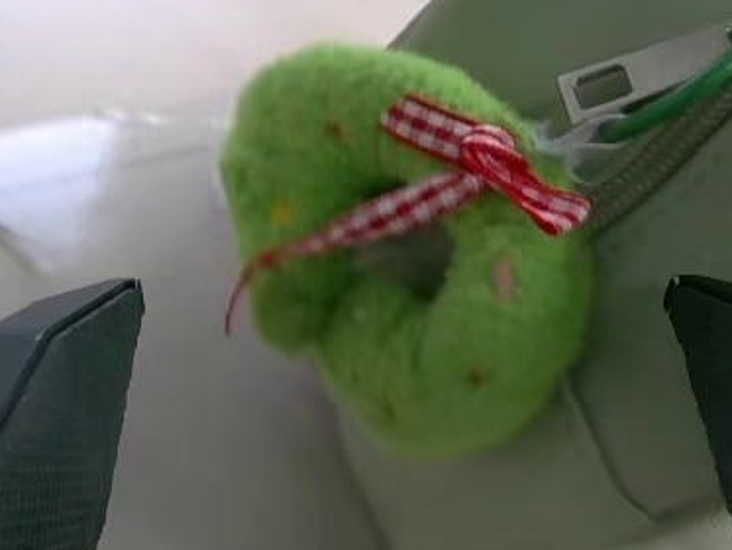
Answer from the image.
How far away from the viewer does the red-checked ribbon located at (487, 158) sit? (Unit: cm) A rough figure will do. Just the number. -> 11
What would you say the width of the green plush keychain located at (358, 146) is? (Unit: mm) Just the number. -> 67
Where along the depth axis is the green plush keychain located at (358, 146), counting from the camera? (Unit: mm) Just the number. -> 117
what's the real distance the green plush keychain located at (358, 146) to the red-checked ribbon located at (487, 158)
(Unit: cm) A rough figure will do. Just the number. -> 2
